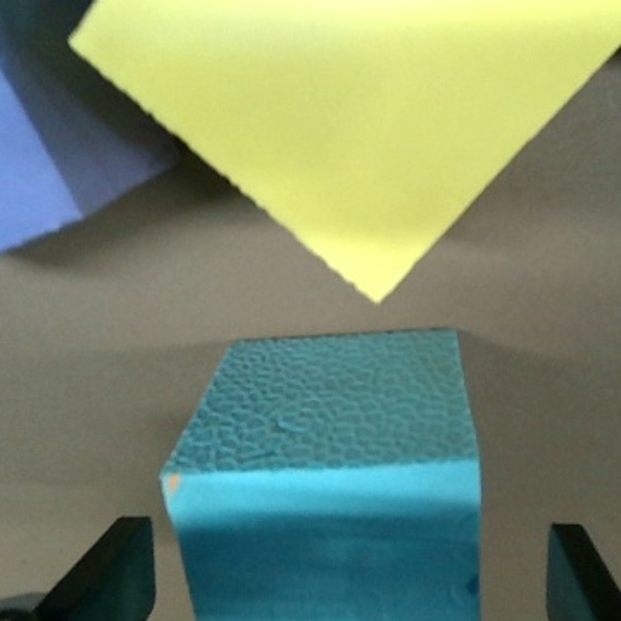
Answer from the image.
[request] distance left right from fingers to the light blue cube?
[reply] left 2 millimetres
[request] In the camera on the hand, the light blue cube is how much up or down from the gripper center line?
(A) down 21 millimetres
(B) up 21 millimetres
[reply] (B)
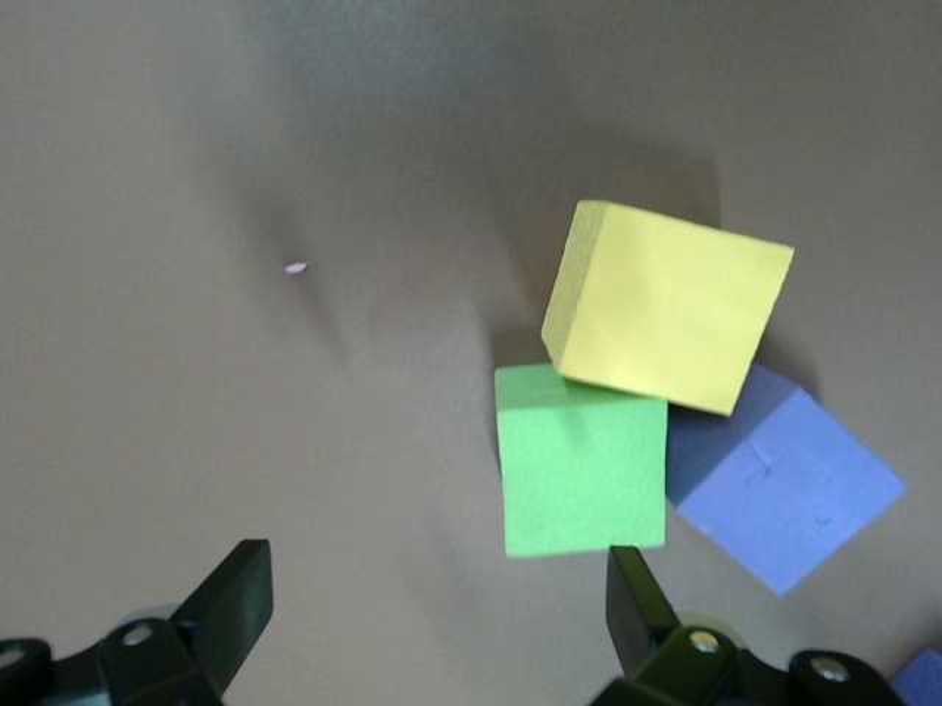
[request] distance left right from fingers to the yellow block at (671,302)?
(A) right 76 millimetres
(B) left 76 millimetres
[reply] (A)
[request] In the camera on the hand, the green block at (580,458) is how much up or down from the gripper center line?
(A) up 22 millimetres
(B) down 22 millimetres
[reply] (A)
